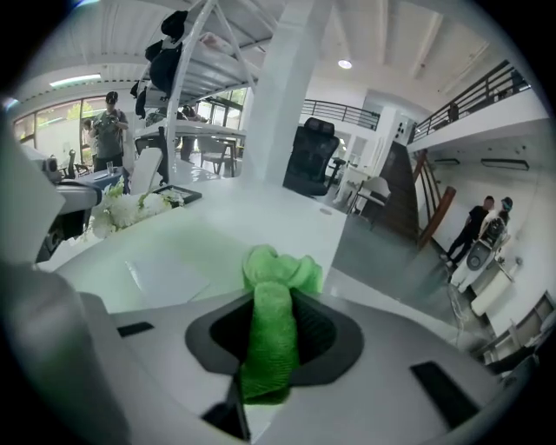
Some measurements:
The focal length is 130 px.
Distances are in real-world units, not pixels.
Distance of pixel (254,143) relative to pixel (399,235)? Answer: 299 cm.
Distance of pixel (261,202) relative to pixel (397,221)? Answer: 308 cm.
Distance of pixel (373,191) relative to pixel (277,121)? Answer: 202 cm.
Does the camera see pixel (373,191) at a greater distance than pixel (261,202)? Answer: Yep.
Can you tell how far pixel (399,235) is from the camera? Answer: 209 cm.
